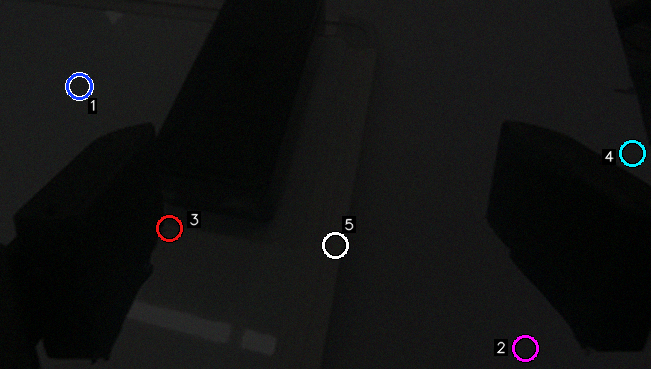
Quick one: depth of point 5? It's roughly 19.5 cm from the lens.
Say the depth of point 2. Maybe 18.4 cm.
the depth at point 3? About 20.0 cm from the camera.
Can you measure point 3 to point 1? Estimated: 10.5 cm.
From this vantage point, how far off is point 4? 23.7 cm, roughly.
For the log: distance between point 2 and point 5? approx 7.9 cm
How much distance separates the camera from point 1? Looks like 24.2 cm.
